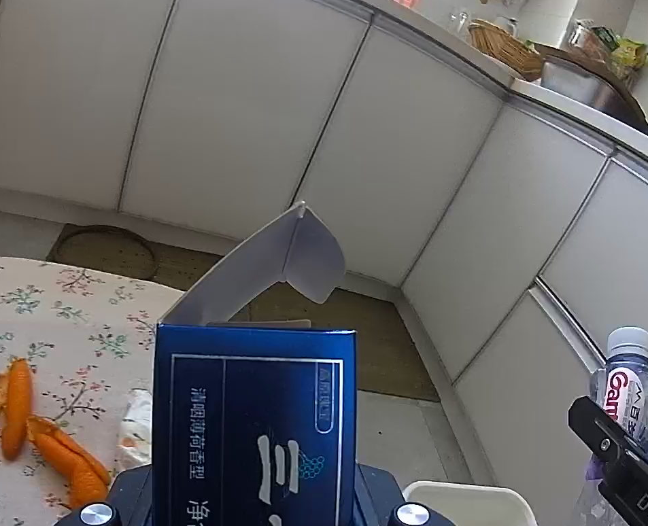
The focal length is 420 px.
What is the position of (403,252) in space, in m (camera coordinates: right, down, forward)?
(0.223, -0.033, 1.168)

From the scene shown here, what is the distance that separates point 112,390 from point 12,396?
0.094 m

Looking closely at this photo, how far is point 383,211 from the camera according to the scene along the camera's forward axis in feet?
3.554

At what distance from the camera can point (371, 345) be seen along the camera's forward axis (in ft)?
3.477

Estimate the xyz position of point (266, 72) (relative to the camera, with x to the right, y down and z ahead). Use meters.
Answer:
(-0.107, -0.415, 0.836)

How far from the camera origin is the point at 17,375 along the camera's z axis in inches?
10.33

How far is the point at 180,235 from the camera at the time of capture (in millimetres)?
1020

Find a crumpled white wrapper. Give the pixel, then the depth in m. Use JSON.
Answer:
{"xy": [136, 430], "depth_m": 0.279}

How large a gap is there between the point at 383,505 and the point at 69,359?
0.345 m

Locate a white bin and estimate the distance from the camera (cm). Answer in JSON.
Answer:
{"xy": [483, 501], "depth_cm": 42.7}

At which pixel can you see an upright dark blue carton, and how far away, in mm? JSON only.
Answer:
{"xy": [255, 522], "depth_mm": 73}

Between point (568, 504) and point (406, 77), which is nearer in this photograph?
point (568, 504)

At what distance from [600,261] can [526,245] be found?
7.81 inches

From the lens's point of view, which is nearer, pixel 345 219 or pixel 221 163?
pixel 221 163

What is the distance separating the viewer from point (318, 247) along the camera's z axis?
0.119m

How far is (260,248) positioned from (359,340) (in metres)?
0.964

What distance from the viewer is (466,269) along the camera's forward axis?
986 mm

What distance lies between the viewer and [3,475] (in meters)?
0.211

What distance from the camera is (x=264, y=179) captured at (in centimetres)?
97.0

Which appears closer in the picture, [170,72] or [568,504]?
[568,504]
